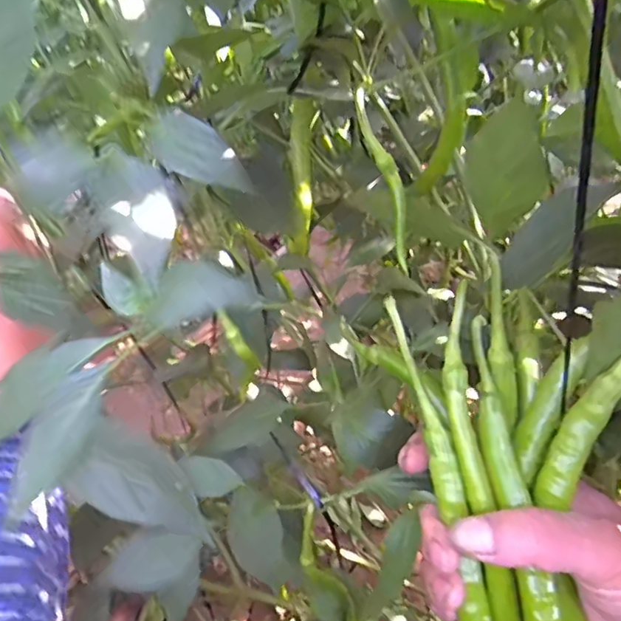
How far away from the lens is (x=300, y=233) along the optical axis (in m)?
0.44

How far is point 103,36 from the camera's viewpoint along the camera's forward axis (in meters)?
0.21

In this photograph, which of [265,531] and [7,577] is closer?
[7,577]

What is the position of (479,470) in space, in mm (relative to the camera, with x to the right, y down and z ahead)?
(81, 76, 271)

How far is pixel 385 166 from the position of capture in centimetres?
28.5

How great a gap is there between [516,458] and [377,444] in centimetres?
7.8

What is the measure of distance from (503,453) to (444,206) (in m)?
0.16

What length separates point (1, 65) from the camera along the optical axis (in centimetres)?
22.5

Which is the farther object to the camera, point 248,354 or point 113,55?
point 248,354

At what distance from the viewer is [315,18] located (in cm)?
25.1

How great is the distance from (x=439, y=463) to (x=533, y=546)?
0.169 feet

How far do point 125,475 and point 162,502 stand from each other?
2.4 centimetres

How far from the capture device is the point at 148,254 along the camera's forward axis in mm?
225

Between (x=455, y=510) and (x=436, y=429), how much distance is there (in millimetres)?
38

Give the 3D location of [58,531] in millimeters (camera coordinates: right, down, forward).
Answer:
(-127, 111, 289)

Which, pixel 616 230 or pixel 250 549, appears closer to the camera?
pixel 616 230

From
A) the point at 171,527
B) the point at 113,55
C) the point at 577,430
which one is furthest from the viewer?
the point at 171,527

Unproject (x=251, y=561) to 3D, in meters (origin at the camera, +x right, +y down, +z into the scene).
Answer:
(-0.040, 0.171, 0.391)

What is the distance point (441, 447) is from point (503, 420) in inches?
1.29

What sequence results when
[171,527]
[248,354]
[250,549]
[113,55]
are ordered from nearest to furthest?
[113,55] < [171,527] < [248,354] < [250,549]

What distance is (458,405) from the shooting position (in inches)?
10.69

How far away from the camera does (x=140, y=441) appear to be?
1.031 feet

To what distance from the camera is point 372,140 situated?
0.919ft
